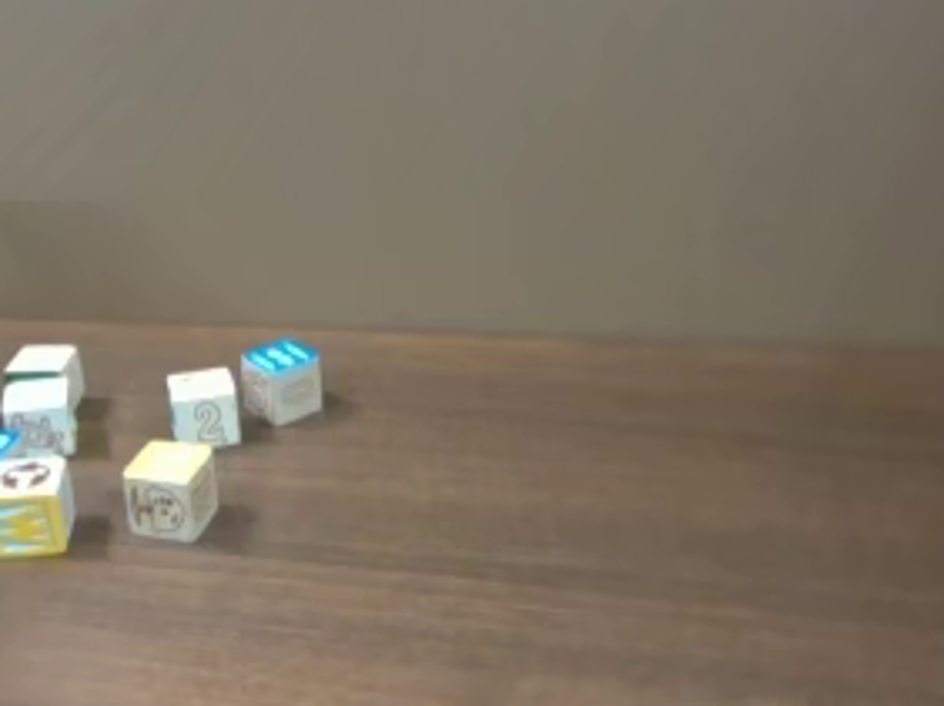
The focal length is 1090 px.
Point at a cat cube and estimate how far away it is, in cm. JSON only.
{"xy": [172, 496], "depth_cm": 44.8}
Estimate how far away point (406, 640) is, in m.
0.390
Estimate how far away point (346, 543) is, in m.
0.447
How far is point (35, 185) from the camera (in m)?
0.653
